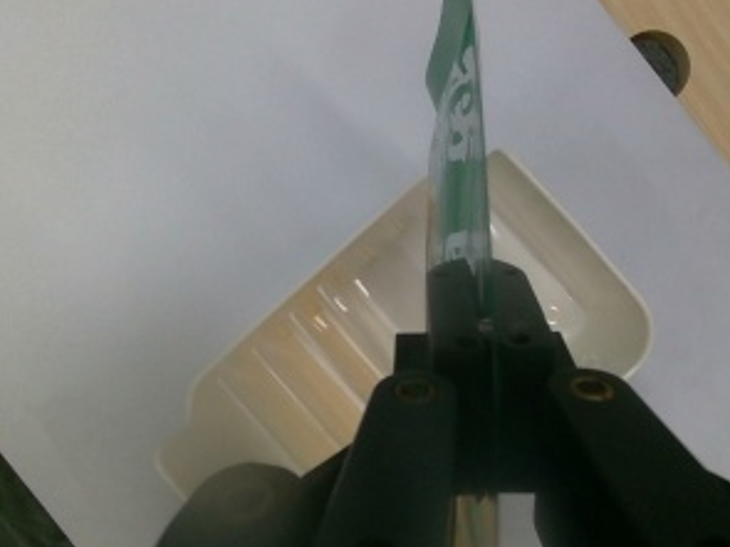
Operator: distance camera the surface at (85, 75)
Answer in m. Round it. Tell me briefly.
Robot: 0.38 m, roughly.
Operator: distance camera the pale table sheet at (152, 162)
Answer in m. Round it. Tell me briefly.
Robot: 0.37 m, roughly.
Operator: distance camera the ribbed tray at (595, 283)
Answer in m. Round it. Tell me briefly.
Robot: 0.31 m, roughly.
Operator: distance camera the surface at (21, 506)
Answer in m. Round it. Tell me briefly.
Robot: 0.52 m, roughly.
Operator: distance camera the surface at (590, 459)
Answer in m. Round it. Tell me briefly.
Robot: 0.06 m, roughly.
Operator: distance camera the surface at (577, 85)
Answer in m. Round it. Tell me briefly.
Robot: 0.32 m, roughly.
